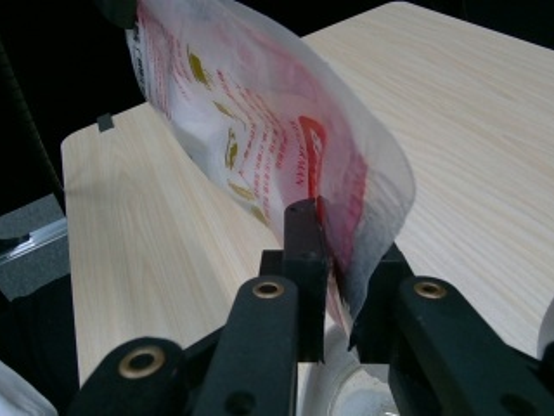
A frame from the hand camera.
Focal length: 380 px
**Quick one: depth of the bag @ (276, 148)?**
about 13.9 centimeters

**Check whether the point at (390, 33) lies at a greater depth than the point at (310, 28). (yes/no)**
no

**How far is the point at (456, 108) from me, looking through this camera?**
about 40.5 centimeters

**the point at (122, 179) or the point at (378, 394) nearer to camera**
the point at (378, 394)

